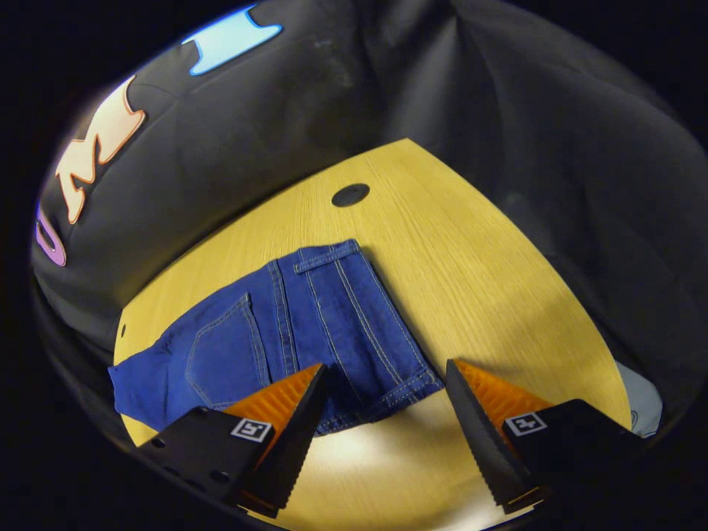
the spot at (x=241, y=181) observed depth ... 0.368 meters
pixel of the back pocket ... (x=219, y=346)
lens-to-spot at (x=224, y=261) distance ... 0.352 meters
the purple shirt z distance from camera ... No purple shirt in view
